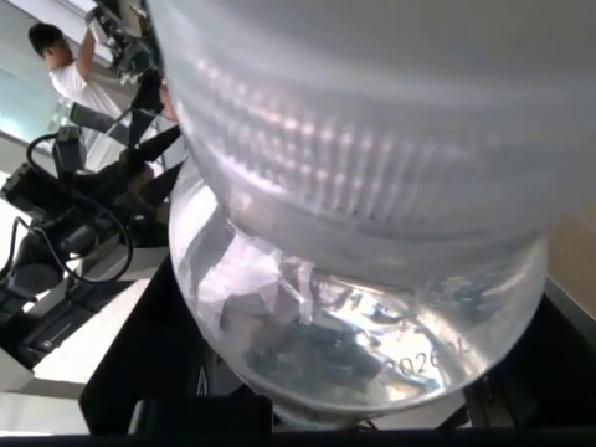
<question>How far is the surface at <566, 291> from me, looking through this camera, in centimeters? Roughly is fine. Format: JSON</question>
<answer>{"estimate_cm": 38}</answer>
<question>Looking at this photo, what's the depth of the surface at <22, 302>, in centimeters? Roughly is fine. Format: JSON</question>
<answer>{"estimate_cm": 54}</answer>
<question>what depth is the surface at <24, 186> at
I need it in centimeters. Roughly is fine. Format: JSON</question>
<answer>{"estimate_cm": 48}</answer>
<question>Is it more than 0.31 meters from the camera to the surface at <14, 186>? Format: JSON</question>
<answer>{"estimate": true}</answer>
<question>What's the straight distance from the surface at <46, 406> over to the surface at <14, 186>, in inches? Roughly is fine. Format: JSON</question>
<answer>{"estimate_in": 60}</answer>
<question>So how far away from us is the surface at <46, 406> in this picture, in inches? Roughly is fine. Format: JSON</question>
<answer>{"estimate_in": 62}</answer>
